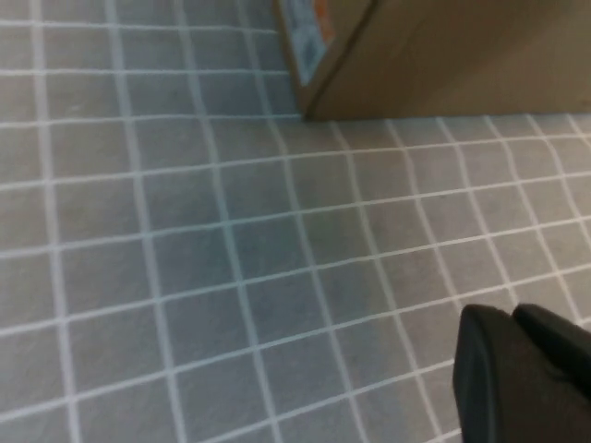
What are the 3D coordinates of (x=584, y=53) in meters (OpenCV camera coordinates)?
(0.208, -0.129, 0.401)

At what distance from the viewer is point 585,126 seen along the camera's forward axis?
49.7cm

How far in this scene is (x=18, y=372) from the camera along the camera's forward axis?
0.905ft

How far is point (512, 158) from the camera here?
1.479 ft

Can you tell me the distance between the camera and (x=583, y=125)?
19.55 inches

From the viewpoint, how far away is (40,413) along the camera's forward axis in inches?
10.67

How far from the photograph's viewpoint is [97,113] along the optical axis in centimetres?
35.1

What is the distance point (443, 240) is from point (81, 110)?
25.3cm

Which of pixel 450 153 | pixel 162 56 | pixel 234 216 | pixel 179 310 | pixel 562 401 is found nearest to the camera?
pixel 562 401

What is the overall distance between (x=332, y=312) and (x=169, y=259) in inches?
4.05

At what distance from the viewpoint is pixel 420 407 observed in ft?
1.094

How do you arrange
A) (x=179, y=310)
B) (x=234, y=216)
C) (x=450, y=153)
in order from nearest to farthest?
(x=179, y=310) → (x=234, y=216) → (x=450, y=153)

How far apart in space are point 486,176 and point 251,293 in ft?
0.707

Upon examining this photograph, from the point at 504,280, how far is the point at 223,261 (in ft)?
0.656

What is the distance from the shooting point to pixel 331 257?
358 mm

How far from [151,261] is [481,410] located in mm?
266

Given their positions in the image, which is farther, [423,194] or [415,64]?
[423,194]

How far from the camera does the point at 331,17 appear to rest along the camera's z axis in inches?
13.90

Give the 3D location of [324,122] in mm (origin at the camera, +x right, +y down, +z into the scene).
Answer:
(23, -81, 405)

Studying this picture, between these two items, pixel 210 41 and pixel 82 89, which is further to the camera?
pixel 210 41

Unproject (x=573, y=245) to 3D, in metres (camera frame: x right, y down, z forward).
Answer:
(0.214, 0.009, 0.430)

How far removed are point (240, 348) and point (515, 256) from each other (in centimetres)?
21.7
